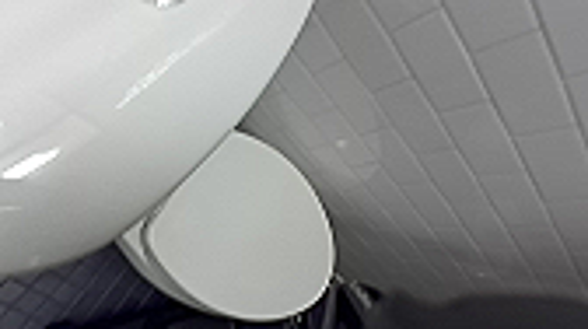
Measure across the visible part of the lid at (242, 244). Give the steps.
Actual span ≈ 37.0 cm
Edges: (184, 300), (306, 185)
Span in the image = √((306 - 184)² + (300 - 185)²) = 168 px
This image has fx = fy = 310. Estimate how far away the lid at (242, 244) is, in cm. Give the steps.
Distance from the camera = focal length · actual span / span in the image = 310 · 37.0 / 168 = 68.3 cm
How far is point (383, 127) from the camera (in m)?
0.575
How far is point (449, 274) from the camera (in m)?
0.848
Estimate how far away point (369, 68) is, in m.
0.496
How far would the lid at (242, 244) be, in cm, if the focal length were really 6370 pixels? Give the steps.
Distance from the camera = focal length · actual span / span in the image = 6370 · 37.0 / 168 = 1402.9 cm
